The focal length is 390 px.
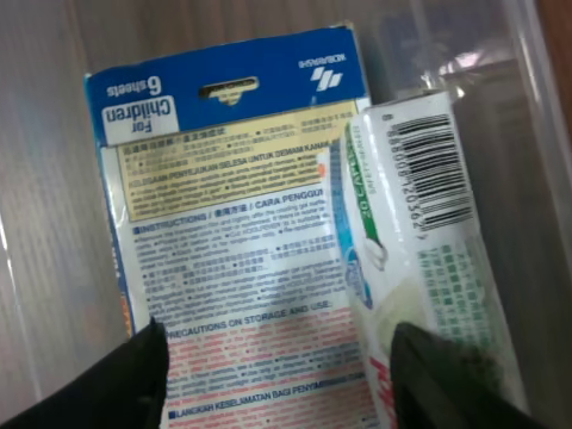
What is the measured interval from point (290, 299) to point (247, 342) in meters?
0.02

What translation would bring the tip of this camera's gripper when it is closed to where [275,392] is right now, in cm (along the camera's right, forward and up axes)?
(-0.2, 4.1, -2.8)

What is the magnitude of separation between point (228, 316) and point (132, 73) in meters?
0.09

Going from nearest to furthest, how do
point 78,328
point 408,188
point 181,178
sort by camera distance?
point 408,188
point 181,178
point 78,328

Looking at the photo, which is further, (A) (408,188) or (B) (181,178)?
(B) (181,178)

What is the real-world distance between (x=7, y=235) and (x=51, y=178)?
0.03 meters

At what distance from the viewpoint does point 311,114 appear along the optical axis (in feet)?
0.45

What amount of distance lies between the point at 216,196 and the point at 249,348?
0.06 meters

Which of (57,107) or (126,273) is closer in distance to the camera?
(126,273)

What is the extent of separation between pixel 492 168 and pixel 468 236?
10.0 centimetres

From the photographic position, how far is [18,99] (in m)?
0.17

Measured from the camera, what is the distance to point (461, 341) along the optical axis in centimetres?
9.0

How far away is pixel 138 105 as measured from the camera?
135 millimetres

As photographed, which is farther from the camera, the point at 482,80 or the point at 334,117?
the point at 482,80

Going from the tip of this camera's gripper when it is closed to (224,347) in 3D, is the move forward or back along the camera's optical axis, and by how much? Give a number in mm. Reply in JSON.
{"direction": "forward", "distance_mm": 41}

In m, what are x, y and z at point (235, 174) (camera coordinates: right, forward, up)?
(-0.018, 0.136, 0.014)

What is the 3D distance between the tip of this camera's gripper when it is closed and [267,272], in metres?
0.04

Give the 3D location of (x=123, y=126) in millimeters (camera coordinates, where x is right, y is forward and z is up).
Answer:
(-58, 135, 31)

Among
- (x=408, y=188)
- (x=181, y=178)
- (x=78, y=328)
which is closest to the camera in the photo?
(x=408, y=188)

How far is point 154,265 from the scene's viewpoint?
13.6 cm

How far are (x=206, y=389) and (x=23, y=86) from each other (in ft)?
0.49

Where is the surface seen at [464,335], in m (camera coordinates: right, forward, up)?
(0.042, 0.091, -0.028)

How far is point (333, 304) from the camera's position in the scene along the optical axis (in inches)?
5.37

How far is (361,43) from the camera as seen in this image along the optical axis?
0.567ft

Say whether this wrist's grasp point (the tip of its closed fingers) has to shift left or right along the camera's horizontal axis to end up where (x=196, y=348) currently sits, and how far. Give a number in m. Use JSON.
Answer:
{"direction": "left", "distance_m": 0.030}

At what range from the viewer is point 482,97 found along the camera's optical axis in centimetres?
17.5

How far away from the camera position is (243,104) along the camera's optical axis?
0.14 meters
